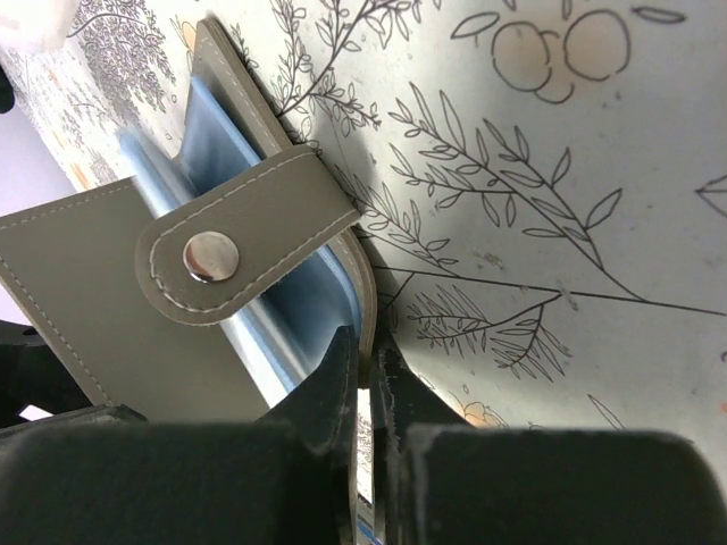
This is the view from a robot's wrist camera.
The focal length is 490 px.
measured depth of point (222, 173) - 14.4 centimeters
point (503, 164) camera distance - 7.8 centimeters
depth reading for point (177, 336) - 14.7 centimeters
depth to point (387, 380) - 9.9 centimeters
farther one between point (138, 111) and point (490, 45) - point (138, 111)
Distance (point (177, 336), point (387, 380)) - 7.7 centimeters
